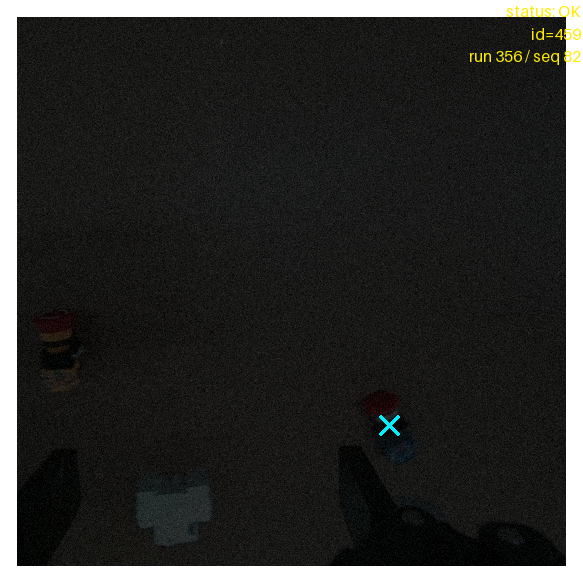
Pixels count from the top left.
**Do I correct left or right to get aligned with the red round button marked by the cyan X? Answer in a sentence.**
To center on the red round button marked by the cyan X, the arm must translate right.

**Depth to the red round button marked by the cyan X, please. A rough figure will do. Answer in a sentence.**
The camera sees the red round button marked by the cyan X at a depth of 482 mm.

